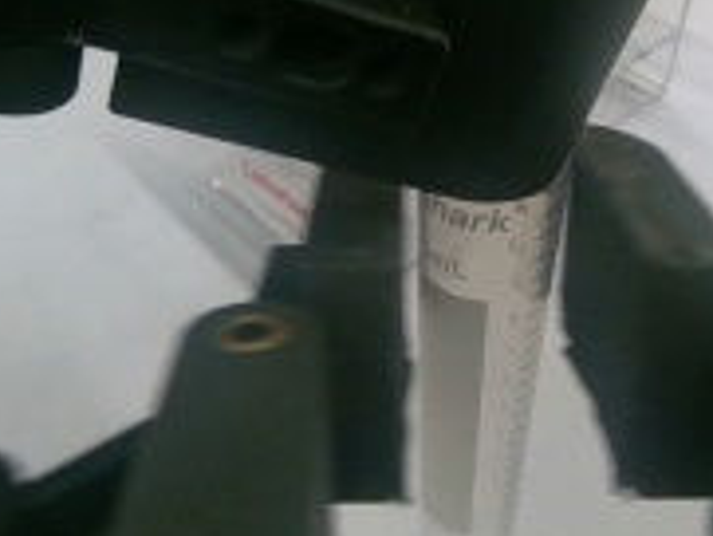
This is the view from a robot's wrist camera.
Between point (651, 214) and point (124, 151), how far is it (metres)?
0.248
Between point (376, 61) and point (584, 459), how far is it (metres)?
0.148
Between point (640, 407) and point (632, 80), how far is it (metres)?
0.265
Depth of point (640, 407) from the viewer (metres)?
0.081
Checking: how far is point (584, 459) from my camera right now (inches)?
8.3
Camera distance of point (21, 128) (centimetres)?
31.3
